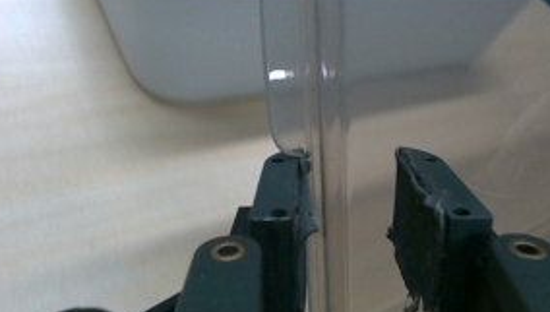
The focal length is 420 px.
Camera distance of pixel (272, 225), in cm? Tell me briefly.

Along the camera's viewing axis, pixel (272, 225) is 7.5 centimetres out.

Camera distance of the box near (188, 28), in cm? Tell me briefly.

Along the camera's viewing axis, the box near (188, 28) is 18.4 centimetres out.

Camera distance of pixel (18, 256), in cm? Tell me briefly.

Along the camera's viewing axis, pixel (18, 256) is 16.5 centimetres out.

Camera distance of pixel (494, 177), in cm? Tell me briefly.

Along the camera's viewing axis, pixel (494, 177) is 19.2 centimetres out.

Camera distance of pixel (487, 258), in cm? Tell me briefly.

Along the camera's viewing axis, pixel (487, 258) is 6.8 centimetres out.

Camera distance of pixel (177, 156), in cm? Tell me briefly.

Along the camera's viewing axis, pixel (177, 156) is 21.5 centimetres out.

